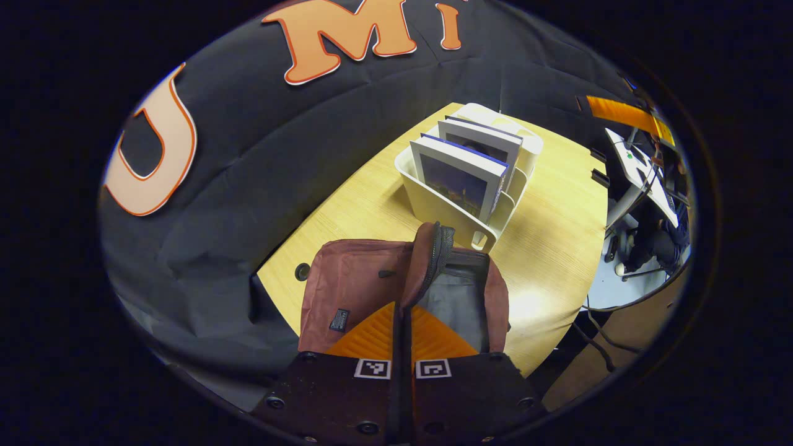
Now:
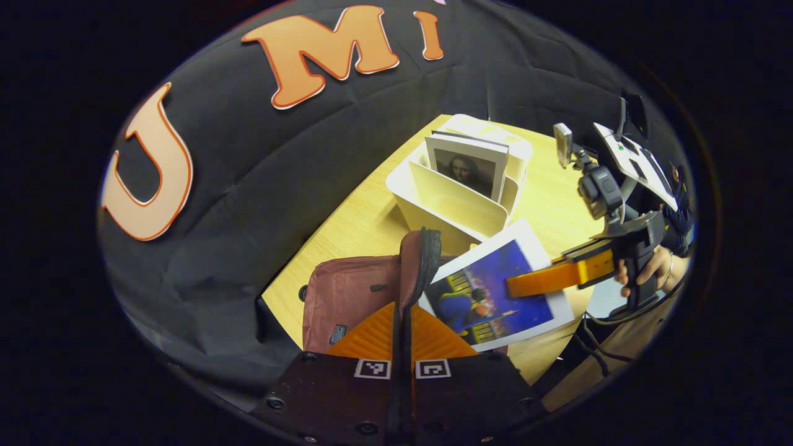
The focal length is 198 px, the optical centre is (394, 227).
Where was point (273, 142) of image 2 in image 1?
[282, 116]
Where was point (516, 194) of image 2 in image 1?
[524, 186]
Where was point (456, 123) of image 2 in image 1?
[469, 111]
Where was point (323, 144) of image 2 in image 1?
[332, 121]
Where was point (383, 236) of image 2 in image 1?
[386, 217]
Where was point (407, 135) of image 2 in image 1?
[417, 120]
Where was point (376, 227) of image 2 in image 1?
[379, 207]
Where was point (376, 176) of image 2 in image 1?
[382, 156]
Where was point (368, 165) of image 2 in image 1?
[375, 145]
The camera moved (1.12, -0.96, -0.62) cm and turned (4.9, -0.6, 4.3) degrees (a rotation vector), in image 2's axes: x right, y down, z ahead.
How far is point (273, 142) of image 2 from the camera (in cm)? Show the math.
In image 1: (282, 116)
Lens distortion: too large to triangulate
Depth ≈ 31.2 cm
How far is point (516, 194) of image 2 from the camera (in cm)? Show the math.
In image 1: (524, 186)
Lens distortion: too large to triangulate
Depth ≈ 37.7 cm
